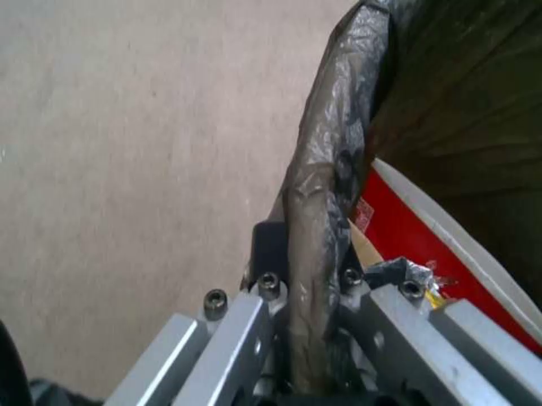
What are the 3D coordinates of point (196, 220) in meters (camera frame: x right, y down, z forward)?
(-0.161, 0.027, 0.601)

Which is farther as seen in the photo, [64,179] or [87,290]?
[64,179]

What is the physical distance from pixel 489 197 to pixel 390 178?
0.071 m

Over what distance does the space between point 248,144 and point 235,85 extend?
192 millimetres

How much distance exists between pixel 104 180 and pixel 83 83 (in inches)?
12.12

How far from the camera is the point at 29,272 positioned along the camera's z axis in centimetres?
51.2

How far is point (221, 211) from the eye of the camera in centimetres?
61.9

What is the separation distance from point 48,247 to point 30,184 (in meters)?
0.149

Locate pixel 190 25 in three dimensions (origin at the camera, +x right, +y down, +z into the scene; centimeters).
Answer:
(-28.0, -47.4, 96.9)

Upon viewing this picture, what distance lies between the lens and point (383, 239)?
0.840ft

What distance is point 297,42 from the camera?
964mm

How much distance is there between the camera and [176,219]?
596mm

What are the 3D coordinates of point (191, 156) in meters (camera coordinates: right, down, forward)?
(-0.195, -0.088, 0.681)

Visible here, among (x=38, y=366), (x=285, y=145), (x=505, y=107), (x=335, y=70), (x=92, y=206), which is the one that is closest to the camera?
(x=335, y=70)

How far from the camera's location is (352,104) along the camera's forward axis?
0.126 metres

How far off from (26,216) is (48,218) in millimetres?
45

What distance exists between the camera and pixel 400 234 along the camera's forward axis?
0.790 feet

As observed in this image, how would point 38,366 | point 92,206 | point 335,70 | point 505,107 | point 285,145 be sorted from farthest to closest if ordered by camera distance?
point 285,145, point 92,206, point 38,366, point 505,107, point 335,70

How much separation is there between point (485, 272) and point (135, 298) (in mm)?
523

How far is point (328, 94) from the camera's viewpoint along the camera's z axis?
0.416ft

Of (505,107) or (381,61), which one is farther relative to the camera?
(505,107)

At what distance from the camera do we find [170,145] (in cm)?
69.3

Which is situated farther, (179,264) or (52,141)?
(52,141)
